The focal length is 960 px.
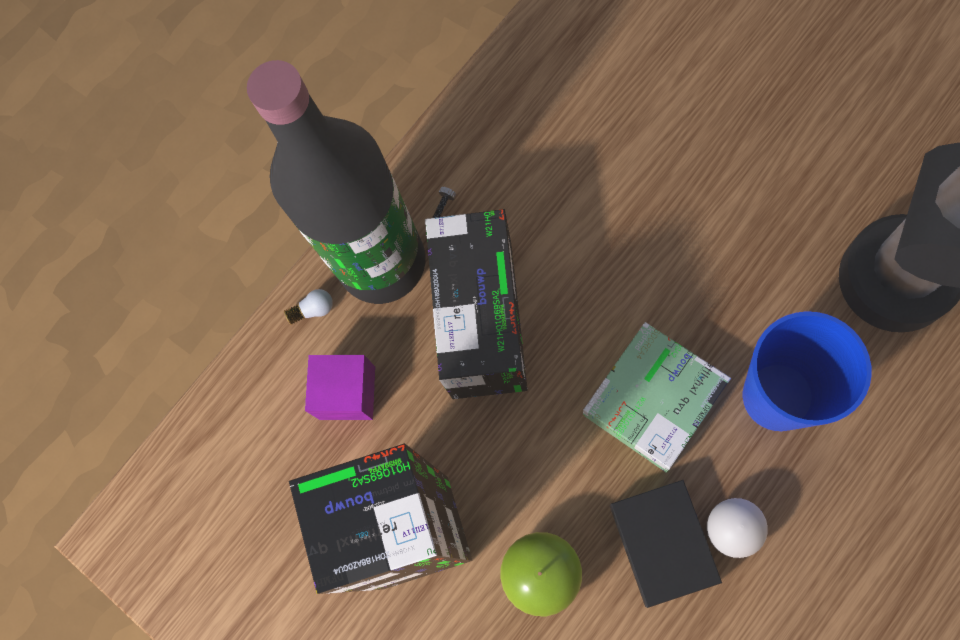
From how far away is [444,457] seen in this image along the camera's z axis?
764 mm

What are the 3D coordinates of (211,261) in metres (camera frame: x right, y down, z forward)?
(-0.478, -0.104, 1.717)

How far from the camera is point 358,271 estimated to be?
71.6cm

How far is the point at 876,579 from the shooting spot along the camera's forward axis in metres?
0.71

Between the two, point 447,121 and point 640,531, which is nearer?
point 640,531

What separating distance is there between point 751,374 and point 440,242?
0.24m

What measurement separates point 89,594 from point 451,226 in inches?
46.50

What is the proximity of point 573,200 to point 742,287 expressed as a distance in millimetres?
155

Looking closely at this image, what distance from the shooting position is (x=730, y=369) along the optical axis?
760 mm

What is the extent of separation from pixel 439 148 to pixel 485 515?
0.31 meters

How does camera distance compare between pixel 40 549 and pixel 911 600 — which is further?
pixel 40 549

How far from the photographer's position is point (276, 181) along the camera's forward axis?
615 mm

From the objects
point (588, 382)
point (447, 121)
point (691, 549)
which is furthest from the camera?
point (447, 121)

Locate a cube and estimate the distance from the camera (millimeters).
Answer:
(340,387), 741 millimeters

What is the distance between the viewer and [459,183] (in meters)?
0.82

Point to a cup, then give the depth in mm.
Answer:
(806, 373), 741 mm

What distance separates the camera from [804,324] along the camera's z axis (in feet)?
2.20

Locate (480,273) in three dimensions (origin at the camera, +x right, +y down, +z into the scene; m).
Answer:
(0.000, -0.034, 0.714)

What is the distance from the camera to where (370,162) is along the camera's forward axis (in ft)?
2.02
